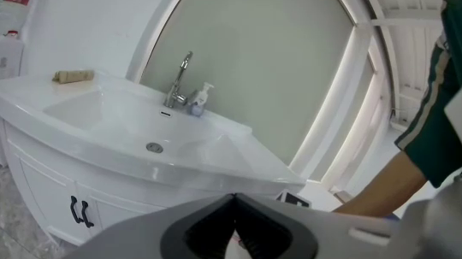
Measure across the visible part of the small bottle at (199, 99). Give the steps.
Real size ~ 16.4 cm
Edges: (193, 115), (206, 83)
Size in pixels = sqrt((206 - 193)**2 + (115 - 83)**2) = 35 px
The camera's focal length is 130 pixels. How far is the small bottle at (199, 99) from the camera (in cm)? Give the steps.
Depth = focal length * real size / size in pixels = 130 * 16.4 / 35 = 60.9 cm
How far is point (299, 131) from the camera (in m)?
1.204
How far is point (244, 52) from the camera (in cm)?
77.0
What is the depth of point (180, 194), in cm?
26.1
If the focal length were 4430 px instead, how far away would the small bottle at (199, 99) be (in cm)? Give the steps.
Depth = focal length * real size / size in pixels = 4430 * 16.4 / 35 = 2075.8 cm
